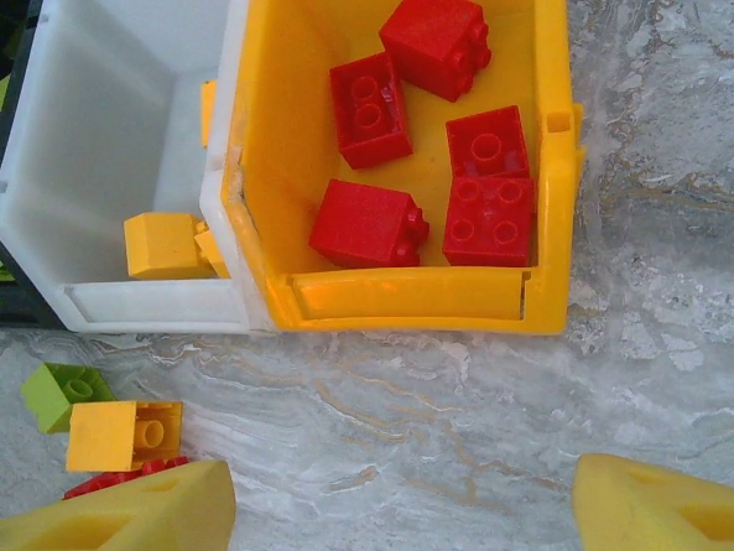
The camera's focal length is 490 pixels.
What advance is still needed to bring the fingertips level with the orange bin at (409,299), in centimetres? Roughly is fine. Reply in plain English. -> Moving straight along its axis, the tool tip reaches the level of the orange bin at (409,299) after 10 cm.
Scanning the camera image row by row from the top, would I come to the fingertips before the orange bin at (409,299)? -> No.
